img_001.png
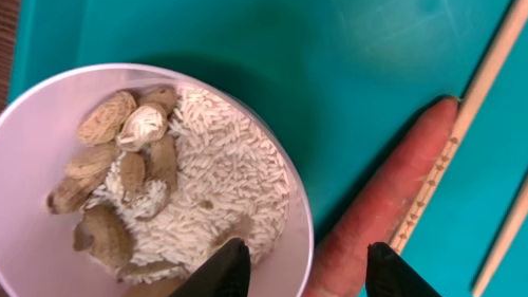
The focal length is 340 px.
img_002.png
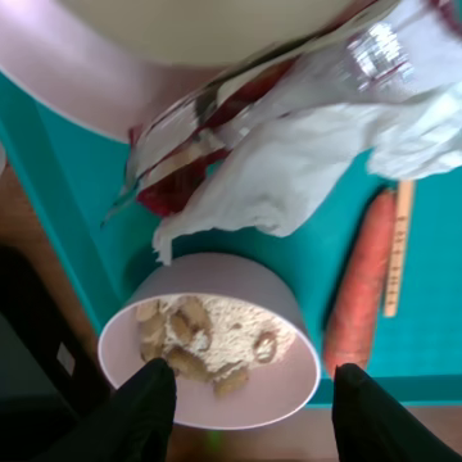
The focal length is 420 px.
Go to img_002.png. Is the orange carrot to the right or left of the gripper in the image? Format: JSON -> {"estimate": "right"}
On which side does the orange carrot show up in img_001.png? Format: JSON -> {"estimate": "right"}
